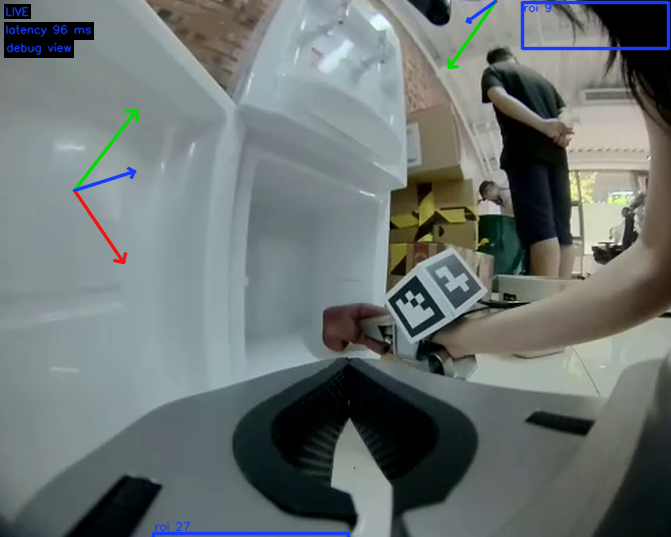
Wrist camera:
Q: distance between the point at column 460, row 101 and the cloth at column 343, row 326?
Roughly 413.4 cm
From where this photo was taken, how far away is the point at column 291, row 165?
Roughly 23.6 cm
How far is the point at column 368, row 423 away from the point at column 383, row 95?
Roughly 47.8 cm
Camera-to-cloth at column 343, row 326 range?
Roughly 34.4 cm
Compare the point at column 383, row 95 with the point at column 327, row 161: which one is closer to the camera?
The point at column 327, row 161
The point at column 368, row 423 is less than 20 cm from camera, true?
Yes
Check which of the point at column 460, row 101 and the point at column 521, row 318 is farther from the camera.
The point at column 460, row 101
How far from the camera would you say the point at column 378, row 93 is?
Roughly 30.3 cm
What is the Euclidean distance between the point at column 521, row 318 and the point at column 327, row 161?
Roughly 29.2 cm
